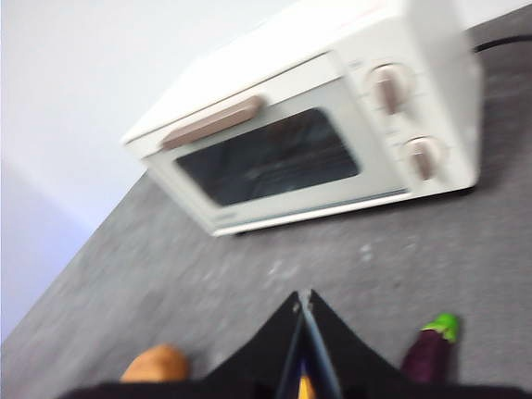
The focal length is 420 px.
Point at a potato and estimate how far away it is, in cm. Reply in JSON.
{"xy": [156, 364], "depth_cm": 41.6}
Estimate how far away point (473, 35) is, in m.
0.661
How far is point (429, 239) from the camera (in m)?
0.411
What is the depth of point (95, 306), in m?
0.677
